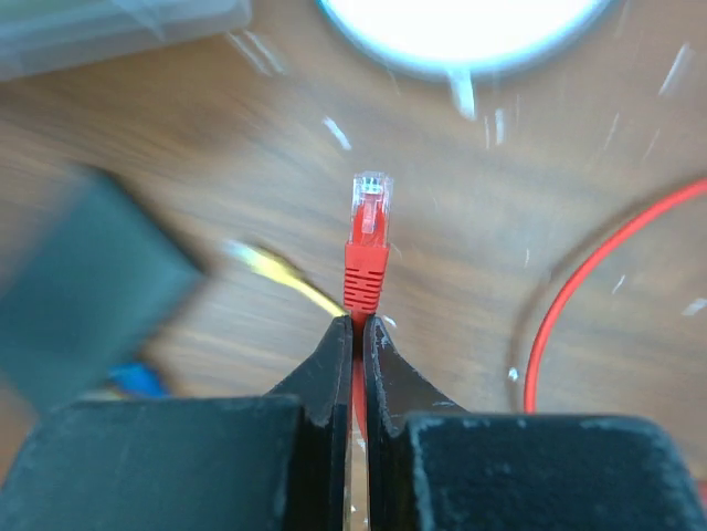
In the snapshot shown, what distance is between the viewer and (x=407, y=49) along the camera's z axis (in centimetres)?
23.3

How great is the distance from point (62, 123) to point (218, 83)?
11.4 cm

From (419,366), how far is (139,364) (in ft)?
0.62

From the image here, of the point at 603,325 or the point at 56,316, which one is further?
the point at 56,316

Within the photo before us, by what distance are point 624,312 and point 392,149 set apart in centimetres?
16.6

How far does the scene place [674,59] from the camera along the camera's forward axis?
0.23 meters

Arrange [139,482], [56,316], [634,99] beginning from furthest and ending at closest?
[56,316] > [634,99] > [139,482]

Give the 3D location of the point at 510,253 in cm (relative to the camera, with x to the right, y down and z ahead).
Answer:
(8.8, -1.1, 25.7)

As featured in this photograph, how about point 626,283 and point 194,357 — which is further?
point 194,357

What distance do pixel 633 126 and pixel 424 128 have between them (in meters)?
0.12

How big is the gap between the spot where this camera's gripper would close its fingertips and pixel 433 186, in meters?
0.14

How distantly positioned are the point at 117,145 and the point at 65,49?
0.235ft

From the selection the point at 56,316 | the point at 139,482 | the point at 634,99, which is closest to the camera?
the point at 139,482

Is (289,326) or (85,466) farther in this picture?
(289,326)

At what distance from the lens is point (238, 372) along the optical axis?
288mm

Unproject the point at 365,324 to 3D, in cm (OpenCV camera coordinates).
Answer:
(0.1, 1.6, 13.3)

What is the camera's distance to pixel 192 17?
270mm

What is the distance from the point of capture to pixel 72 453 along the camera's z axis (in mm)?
32

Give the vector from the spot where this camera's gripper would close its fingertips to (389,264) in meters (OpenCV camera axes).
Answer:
(0.018, -0.022, 0.118)

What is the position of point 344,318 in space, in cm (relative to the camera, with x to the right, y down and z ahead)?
(-0.6, 1.4, 13.9)

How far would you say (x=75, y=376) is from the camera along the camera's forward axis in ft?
0.91

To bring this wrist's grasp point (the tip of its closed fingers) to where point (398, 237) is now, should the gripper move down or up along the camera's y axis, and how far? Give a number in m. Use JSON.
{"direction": "up", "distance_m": 0.039}

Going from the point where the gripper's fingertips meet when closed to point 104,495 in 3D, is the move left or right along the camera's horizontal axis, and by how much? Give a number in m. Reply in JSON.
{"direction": "left", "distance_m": 0.017}

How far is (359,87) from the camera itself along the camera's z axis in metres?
0.26

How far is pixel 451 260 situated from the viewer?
0.26m

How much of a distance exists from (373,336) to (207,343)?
20.4 cm

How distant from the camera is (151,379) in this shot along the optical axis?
0.29 meters
